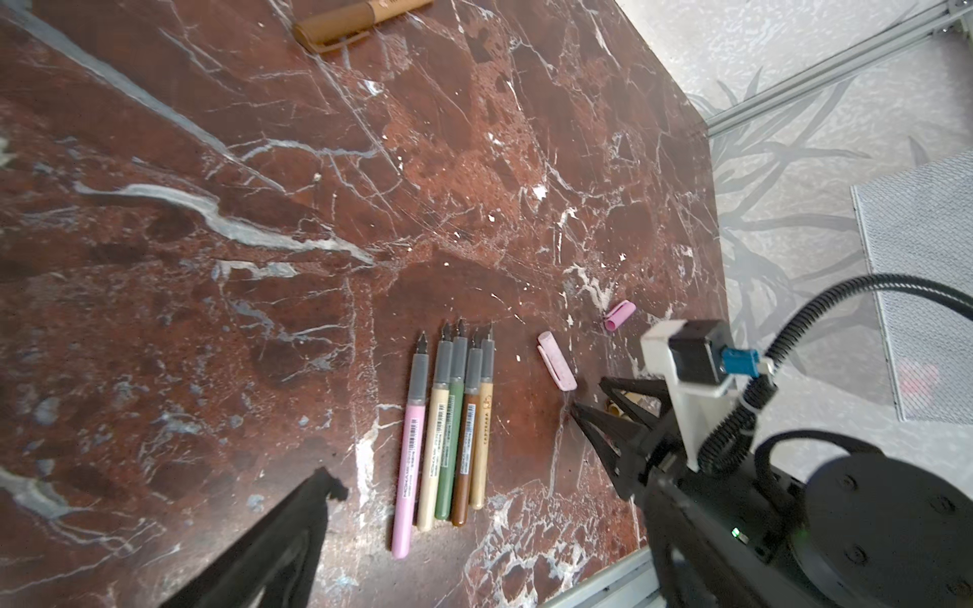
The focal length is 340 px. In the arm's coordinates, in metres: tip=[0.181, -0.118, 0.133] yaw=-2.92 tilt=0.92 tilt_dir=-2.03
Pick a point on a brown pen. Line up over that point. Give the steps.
Brown pen: at (468, 421)
Spot straight below the gripper: (332, 438)
Error right in the image ≈ 0.086 m
Error up in the image ≈ 0.003 m
Image right, in the arm's axes = (cos(yaw), sin(yaw)) = (cos(-2.92), sin(-2.92)) = (-0.976, -0.220)
Image up, in the arm's axes = (-sin(yaw), cos(yaw)) = (0.220, -0.976)
Move = error right × image right + error up × image up = 0.086 × (-0.976, -0.220) + 0.003 × (0.220, -0.976) = (-0.083, -0.022) m
New position = tip + move = (0.181, -0.118) + (-0.083, -0.022) = (0.098, -0.140) m
Distance to move = √((-0.083)² + (-0.022)²) = 0.086 m
Lined up to begin with (within 0.02 m)? 0.086 ≥ 0.02, so no
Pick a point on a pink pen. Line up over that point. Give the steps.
Pink pen: at (417, 404)
Spot straight below the gripper: (332, 438)
Error right in the image ≈ 0.046 m
Error up in the image ≈ 0.015 m
Image right, in the arm's axes = (cos(yaw), sin(yaw)) = (cos(-2.92), sin(-2.92)) = (-0.976, -0.220)
Image up, in the arm's axes = (-sin(yaw), cos(yaw)) = (0.220, -0.976)
Move = error right × image right + error up × image up = 0.046 × (-0.976, -0.220) + 0.015 × (0.220, -0.976) = (-0.042, -0.025) m
New position = tip + move = (0.181, -0.118) + (-0.042, -0.025) = (0.139, -0.143) m
Distance to move = √((-0.042)² + (-0.025)²) = 0.049 m
Lined up to begin with (within 0.02 m)? 0.049 ≥ 0.02, so no
